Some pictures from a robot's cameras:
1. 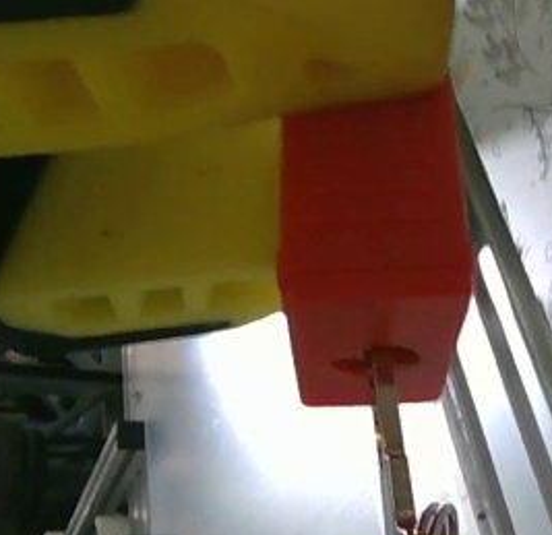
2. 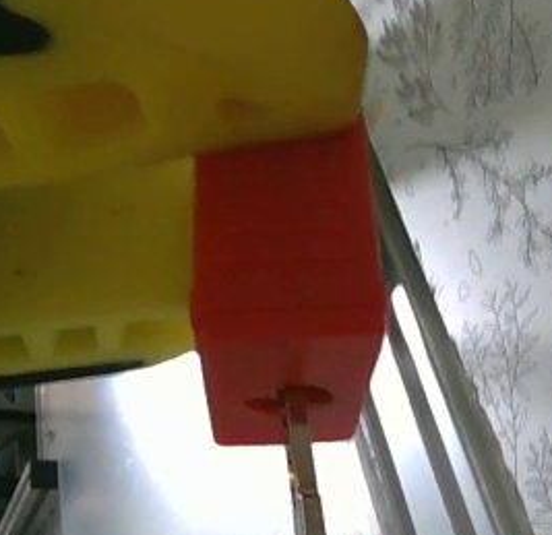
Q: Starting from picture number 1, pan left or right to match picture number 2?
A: right
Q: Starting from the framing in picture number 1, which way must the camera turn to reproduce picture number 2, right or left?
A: right
